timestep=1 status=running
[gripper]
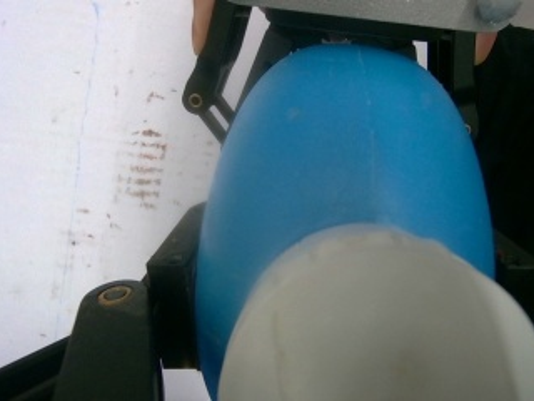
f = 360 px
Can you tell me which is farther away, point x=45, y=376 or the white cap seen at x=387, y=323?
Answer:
Point x=45, y=376.
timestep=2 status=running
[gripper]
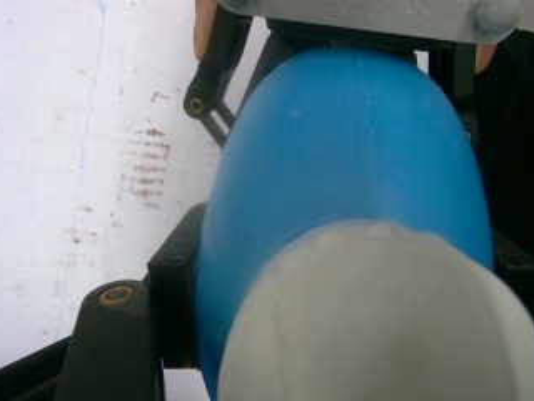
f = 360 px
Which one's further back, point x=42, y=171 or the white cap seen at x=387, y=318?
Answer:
Point x=42, y=171.
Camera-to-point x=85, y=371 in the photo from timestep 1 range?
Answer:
0.063 m.
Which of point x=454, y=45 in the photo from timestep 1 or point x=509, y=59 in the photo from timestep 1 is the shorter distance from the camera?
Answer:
Point x=454, y=45 in the photo from timestep 1.
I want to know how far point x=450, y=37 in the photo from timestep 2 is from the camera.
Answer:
0.106 m.
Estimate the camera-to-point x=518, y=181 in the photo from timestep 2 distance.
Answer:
0.360 m.
